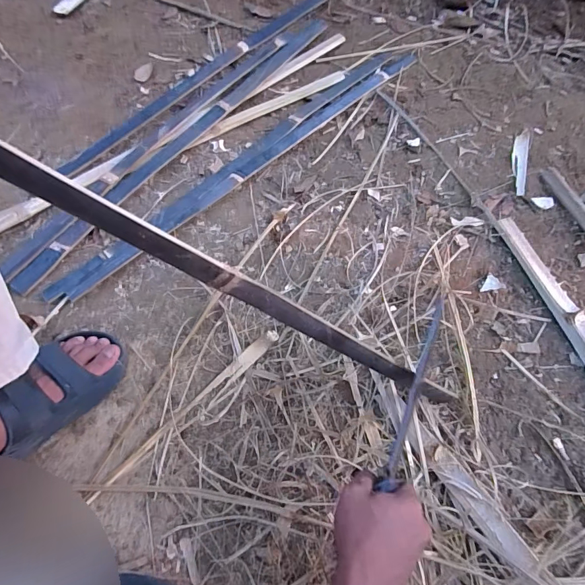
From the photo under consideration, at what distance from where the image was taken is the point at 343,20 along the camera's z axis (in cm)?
100.3

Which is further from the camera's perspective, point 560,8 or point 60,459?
point 560,8

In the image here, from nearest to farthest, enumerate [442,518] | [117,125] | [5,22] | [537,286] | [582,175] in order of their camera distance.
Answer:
[442,518] → [537,286] → [582,175] → [117,125] → [5,22]

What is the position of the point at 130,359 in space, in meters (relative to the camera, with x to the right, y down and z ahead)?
(-0.250, 0.103, 0.604)

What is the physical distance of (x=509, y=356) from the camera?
604 mm

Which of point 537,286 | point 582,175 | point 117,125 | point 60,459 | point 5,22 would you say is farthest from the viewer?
point 5,22

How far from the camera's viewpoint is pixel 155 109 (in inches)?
33.69

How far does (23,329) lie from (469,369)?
1.988 ft

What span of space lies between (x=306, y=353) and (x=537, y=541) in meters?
0.38

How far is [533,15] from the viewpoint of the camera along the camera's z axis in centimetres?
103.1

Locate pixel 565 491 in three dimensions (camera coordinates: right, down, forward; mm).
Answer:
(359, 262, 516)

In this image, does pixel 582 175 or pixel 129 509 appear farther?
pixel 582 175

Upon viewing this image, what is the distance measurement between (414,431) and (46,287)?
2.050ft

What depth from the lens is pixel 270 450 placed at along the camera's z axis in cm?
55.2

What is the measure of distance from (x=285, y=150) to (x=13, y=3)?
0.99m

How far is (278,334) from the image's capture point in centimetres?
60.4

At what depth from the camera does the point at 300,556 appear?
1.625 feet

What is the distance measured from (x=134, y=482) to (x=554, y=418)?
59.4 cm

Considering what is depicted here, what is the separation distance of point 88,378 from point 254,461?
0.26 metres

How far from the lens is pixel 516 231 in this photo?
2.254ft

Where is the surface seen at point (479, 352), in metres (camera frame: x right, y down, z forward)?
(0.290, 0.093, 0.609)

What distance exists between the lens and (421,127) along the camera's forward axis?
2.680 feet

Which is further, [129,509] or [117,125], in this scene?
[117,125]
